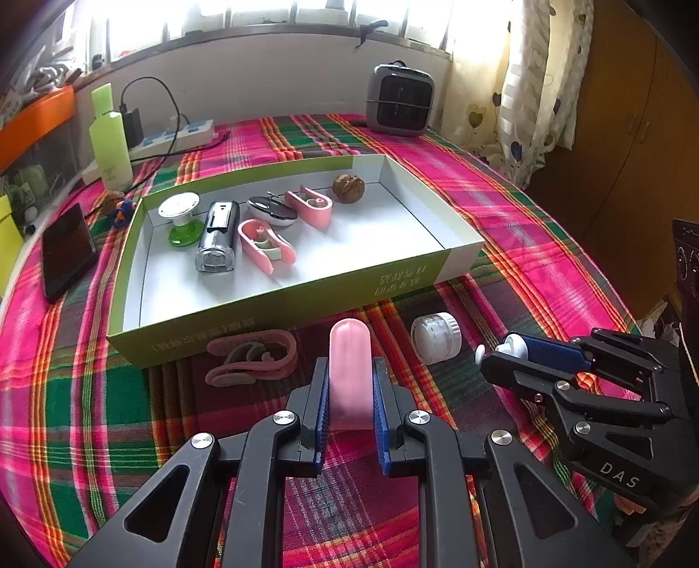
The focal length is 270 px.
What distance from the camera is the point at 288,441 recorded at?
7.3 cm

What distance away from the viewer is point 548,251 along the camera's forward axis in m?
0.25

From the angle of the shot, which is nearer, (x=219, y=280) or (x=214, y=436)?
(x=214, y=436)

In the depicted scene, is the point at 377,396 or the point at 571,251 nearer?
the point at 377,396

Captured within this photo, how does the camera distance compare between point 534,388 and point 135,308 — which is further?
point 135,308

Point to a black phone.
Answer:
[67,251]

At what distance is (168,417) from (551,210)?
3.870 feet

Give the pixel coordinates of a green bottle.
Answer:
(110,144)

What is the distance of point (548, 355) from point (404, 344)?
0.09m

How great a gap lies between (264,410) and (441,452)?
0.09m

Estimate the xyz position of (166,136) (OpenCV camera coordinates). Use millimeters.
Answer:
(-299, -262, 304)

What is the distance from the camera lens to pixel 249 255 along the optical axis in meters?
0.18

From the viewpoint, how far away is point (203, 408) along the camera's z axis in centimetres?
11.6

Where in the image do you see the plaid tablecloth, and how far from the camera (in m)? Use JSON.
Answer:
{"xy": [502, 209], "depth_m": 0.287}

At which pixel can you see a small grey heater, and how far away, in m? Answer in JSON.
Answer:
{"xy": [400, 101], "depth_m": 0.360}

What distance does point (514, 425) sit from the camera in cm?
12.6

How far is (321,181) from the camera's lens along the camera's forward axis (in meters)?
0.24

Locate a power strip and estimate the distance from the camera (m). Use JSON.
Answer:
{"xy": [191, 137], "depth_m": 0.309}

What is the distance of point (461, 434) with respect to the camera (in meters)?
0.07

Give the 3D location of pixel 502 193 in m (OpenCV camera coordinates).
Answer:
(0.223, -0.151, 0.325)

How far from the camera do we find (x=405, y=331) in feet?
0.53

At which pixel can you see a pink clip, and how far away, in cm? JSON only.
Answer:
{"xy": [251, 358], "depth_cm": 12.6}

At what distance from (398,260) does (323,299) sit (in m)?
0.05
